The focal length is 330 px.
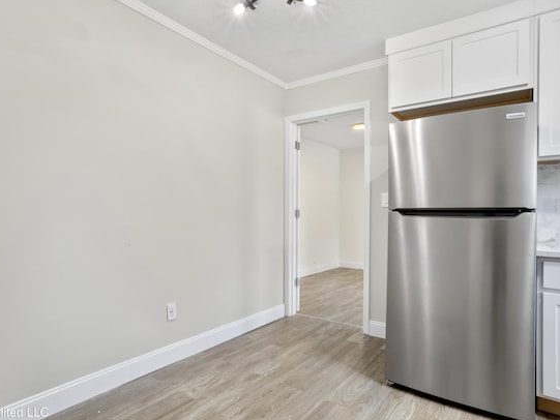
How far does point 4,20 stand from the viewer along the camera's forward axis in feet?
5.55

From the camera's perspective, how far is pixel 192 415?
1.83 m

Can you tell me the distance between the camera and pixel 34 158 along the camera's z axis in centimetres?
179

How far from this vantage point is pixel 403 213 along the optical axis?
209 centimetres

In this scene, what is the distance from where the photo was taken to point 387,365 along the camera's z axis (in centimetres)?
210

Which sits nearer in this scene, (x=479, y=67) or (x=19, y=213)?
(x=19, y=213)

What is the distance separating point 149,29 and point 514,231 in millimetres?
2569

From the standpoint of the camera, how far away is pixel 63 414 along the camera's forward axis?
1838mm

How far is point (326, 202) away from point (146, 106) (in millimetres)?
4439

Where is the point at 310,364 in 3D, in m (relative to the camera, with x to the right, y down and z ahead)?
(0.22, 1.13, 2.43)

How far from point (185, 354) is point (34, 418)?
949 millimetres

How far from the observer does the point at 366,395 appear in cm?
201

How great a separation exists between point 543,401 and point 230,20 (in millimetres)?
3060

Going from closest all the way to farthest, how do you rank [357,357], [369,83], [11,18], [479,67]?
[11,18] < [479,67] < [357,357] < [369,83]

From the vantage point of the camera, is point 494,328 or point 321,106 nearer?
point 494,328

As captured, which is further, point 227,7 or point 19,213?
point 227,7

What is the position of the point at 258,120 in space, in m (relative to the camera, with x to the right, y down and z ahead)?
(-0.21, -0.86, 3.21)

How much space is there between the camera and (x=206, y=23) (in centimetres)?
243

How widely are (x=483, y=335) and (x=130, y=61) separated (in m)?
2.68

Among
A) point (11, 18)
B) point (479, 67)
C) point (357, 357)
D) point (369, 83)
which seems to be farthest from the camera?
point (369, 83)

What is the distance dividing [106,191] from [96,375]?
1.10 m

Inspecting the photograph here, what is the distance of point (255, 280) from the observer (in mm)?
3184

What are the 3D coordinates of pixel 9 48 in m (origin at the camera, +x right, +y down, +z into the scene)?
(-1.35, -0.81, 1.71)
